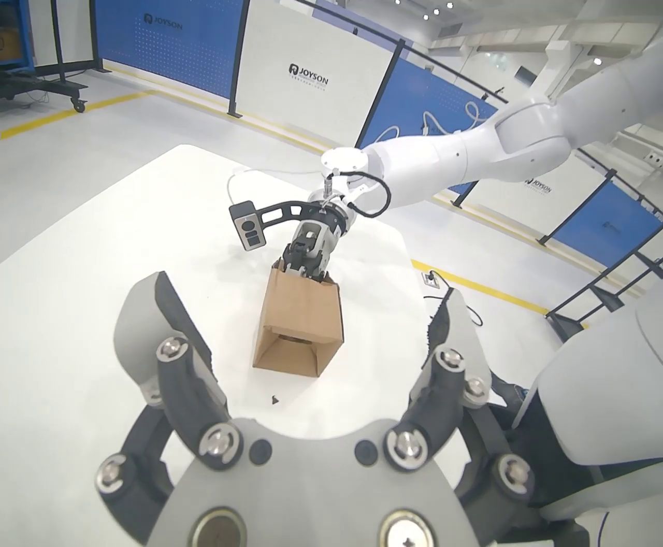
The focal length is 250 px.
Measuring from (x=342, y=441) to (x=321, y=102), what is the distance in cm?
310.4

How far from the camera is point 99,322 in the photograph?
0.25m

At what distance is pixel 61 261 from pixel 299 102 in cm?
293.6

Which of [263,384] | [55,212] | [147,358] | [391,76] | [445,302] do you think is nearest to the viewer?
[147,358]

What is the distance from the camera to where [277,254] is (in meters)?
0.42

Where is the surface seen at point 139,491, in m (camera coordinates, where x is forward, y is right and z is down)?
(0.058, -0.045, 0.054)

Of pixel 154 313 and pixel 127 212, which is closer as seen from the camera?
pixel 154 313

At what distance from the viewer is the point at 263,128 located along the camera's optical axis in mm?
2725

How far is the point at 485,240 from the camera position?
2.65 metres

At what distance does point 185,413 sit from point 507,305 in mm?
2331

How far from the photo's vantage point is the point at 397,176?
0.34 meters

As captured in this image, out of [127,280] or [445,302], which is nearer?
[445,302]

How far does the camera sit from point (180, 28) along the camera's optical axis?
7.134 ft

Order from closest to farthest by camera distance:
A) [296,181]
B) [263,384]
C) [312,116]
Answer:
[263,384] < [296,181] < [312,116]

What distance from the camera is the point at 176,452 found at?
20.0 centimetres

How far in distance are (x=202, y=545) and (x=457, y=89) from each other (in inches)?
128.47

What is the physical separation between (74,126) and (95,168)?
62.0 centimetres

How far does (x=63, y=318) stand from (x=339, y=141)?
3.06m

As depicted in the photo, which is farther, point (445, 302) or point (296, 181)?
point (296, 181)

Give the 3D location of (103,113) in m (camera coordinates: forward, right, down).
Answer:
(1.800, -1.669, -1.295)

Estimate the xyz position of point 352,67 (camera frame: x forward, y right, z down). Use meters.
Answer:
(2.289, 0.349, -2.027)

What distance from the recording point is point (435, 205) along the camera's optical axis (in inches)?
113.01

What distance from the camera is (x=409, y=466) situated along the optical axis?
0.05m
